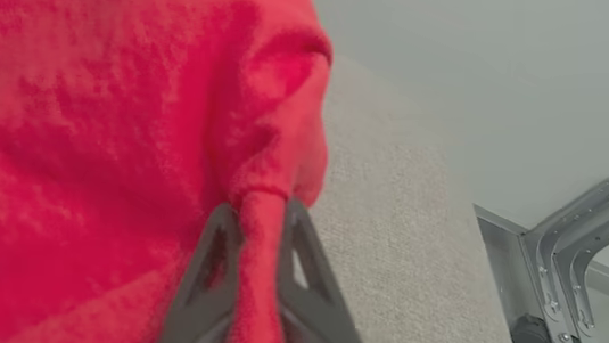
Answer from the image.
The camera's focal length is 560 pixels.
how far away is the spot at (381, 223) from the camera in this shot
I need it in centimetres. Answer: about 27.8cm
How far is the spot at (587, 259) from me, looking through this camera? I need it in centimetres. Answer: about 93.3cm
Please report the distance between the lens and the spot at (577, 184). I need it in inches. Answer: about 32.1in
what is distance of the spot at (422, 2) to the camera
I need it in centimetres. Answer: about 62.7cm
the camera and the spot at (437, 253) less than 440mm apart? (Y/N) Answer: Y
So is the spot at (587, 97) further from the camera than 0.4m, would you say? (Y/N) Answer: Y
